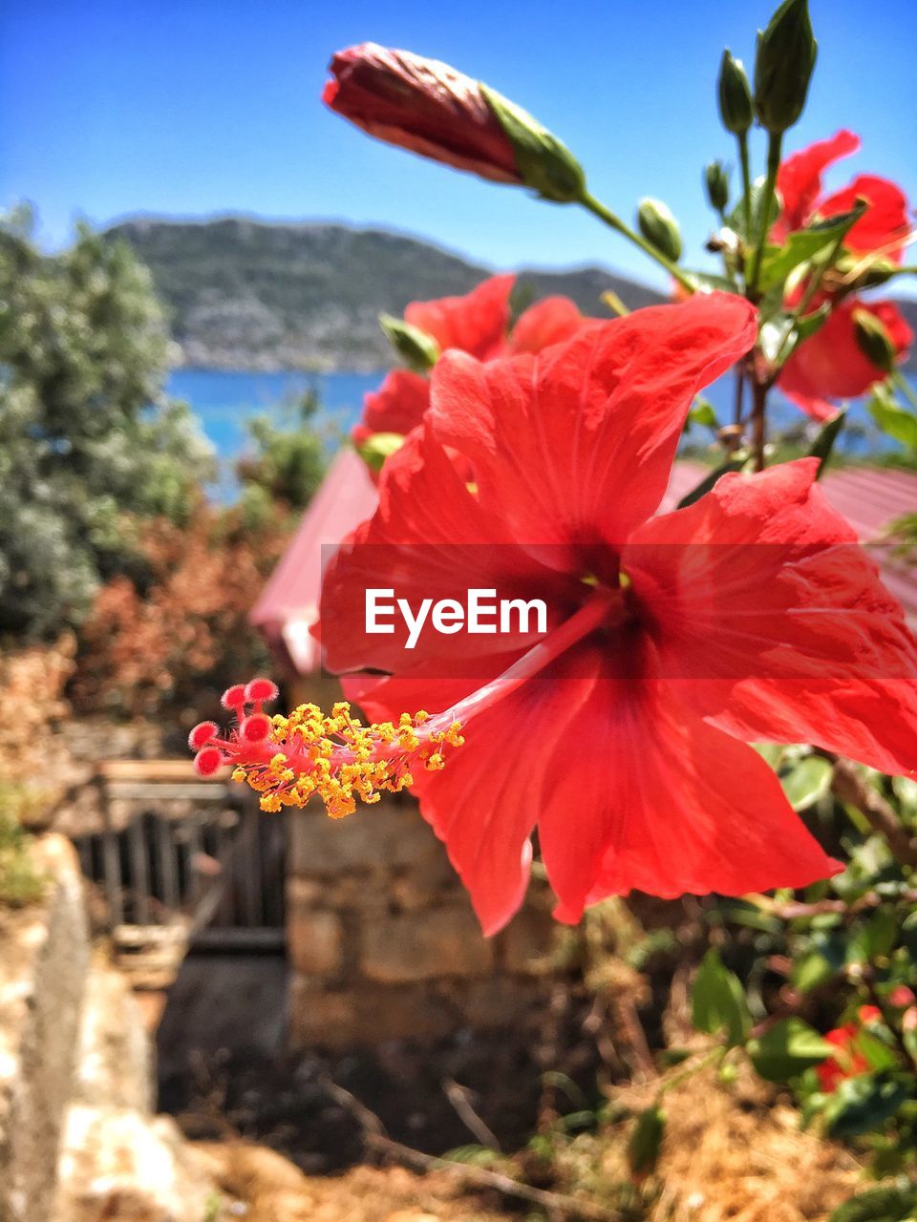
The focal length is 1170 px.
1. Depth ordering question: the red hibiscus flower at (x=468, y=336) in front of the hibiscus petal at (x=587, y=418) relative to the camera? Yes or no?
No.
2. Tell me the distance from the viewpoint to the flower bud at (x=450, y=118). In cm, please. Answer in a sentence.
The distance between the lens and the flower bud at (x=450, y=118) is 23.6 cm.
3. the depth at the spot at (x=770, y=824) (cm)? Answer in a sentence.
Seen from the camera, the spot at (x=770, y=824) lies at a depth of 20.5 cm.
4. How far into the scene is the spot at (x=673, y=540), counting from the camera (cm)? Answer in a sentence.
The scene depth at the spot at (x=673, y=540) is 21.0 cm.
